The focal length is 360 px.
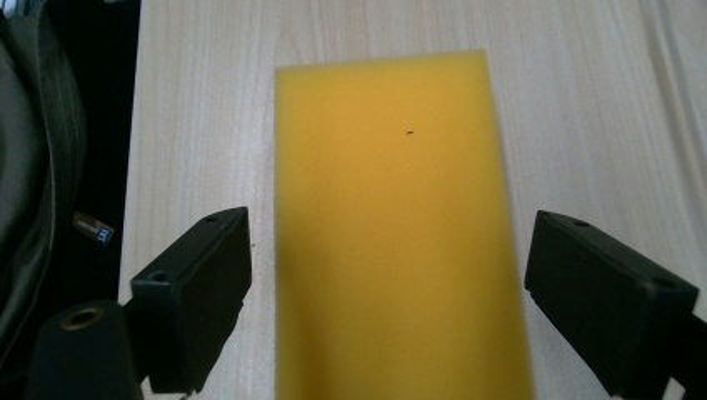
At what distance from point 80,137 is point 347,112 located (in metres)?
0.25

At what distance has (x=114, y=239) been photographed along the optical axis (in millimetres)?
258

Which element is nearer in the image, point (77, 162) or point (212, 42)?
point (212, 42)

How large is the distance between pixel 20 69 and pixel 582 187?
34.2 cm

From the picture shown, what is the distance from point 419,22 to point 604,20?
7.8 cm

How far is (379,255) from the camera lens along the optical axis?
80mm

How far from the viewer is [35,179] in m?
0.23

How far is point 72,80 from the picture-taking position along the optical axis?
0.873 ft

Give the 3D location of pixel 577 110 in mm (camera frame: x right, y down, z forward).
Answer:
(90, -36, 145)

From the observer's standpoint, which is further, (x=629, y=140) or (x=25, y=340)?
(x=25, y=340)

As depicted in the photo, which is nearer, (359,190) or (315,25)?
(359,190)

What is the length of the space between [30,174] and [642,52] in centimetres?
33.4

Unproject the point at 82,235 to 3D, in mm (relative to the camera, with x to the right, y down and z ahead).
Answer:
(-191, 26, 255)

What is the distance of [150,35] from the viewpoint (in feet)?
0.56

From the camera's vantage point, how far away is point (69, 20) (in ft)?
0.93

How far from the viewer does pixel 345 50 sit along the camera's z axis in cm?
16.0

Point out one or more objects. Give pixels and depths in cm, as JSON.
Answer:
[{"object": "sponge", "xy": [397, 225], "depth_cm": 8.1}]

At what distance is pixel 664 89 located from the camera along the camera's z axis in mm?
144
